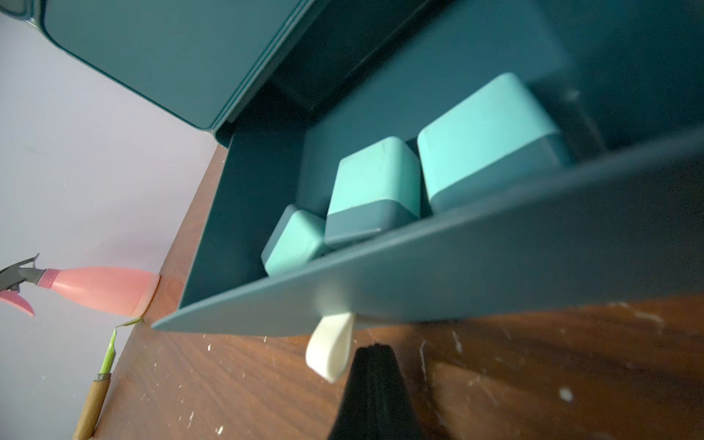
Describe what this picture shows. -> A tilted close-up shows an open teal box holding mint and grey-teal blocks, with a pink spray bottle and a wooden-handled tool off to the left.
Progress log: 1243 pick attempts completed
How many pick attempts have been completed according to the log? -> 1243 pick attempts
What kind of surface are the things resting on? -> A worn brown wooden surface
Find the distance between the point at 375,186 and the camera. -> 4.1 inches
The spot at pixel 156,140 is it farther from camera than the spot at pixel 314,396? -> Yes
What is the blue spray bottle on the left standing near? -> The spray bottle is pink, not blue; it's near a wooden-handled tool.
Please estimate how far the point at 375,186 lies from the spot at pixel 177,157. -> 29.4 inches
